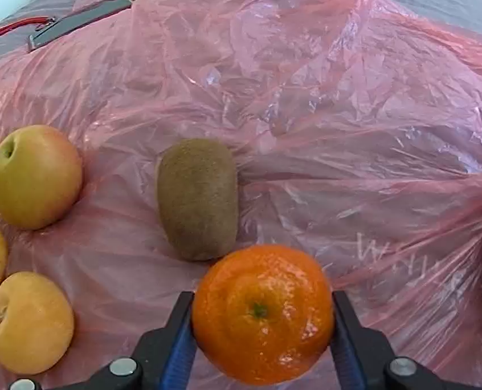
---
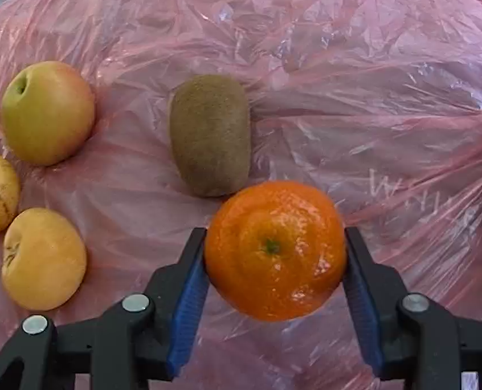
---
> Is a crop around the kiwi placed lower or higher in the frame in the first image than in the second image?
lower
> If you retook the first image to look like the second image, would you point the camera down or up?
down
